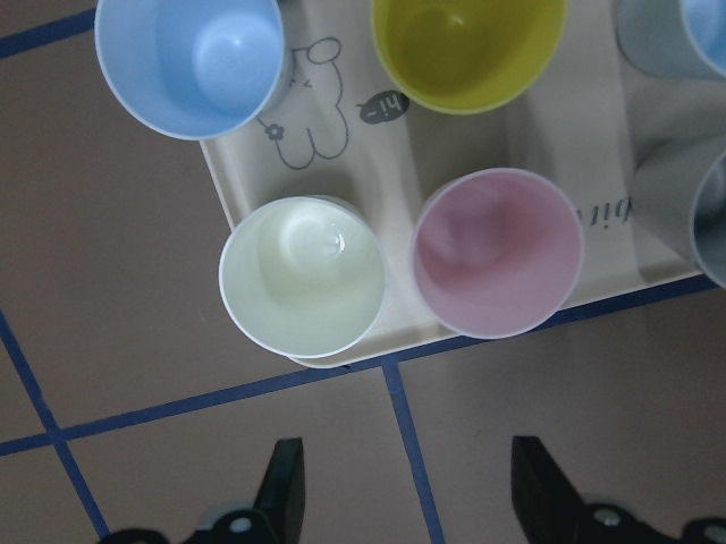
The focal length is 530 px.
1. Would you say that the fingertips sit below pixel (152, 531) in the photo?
No.
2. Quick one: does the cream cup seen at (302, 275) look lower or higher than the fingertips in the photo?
The cream cup seen at (302, 275) is higher in the photo.
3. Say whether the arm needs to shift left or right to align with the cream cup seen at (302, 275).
My answer: left.
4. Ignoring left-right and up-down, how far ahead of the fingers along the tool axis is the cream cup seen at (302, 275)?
It's 16.6 centimetres.
